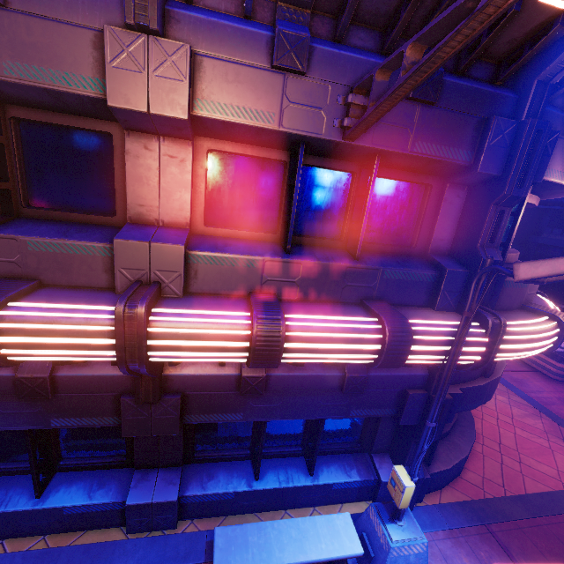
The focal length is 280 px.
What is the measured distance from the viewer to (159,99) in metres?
3.23

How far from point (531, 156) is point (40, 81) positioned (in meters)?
6.40

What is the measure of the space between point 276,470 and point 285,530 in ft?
3.69

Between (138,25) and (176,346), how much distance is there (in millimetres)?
3503

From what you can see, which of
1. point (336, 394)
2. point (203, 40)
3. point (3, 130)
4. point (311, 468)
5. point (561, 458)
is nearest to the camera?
point (203, 40)

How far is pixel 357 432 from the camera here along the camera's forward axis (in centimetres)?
658

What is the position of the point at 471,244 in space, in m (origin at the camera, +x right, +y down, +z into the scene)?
(3.18, -0.63, 4.71)

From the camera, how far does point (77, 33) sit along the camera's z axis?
3031mm

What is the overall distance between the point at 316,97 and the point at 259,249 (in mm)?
2157

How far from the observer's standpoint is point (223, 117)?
352 cm

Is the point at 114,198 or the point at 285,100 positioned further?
the point at 114,198

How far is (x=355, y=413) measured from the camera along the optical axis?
5438 millimetres

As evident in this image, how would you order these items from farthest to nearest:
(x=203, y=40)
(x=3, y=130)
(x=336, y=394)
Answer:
(x=336, y=394) → (x=3, y=130) → (x=203, y=40)

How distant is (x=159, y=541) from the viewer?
5109mm

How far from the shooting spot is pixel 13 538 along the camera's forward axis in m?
4.90

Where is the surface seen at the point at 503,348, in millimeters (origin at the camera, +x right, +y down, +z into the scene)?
(3595, 1079, 4574)

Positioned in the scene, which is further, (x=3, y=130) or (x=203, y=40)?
(x=3, y=130)

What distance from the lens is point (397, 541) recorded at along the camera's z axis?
470 cm

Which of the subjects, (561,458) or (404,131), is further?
(561,458)

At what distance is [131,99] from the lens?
318 cm

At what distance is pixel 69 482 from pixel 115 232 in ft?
15.7

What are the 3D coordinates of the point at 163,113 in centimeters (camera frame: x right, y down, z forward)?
(-138, -196, 328)

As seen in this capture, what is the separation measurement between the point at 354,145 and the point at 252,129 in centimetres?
142
